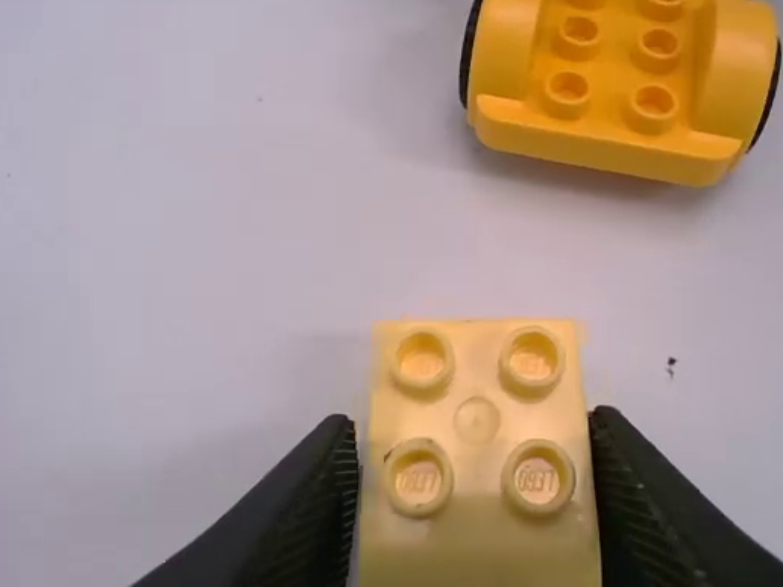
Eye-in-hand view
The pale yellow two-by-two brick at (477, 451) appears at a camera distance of 8.3 cm.
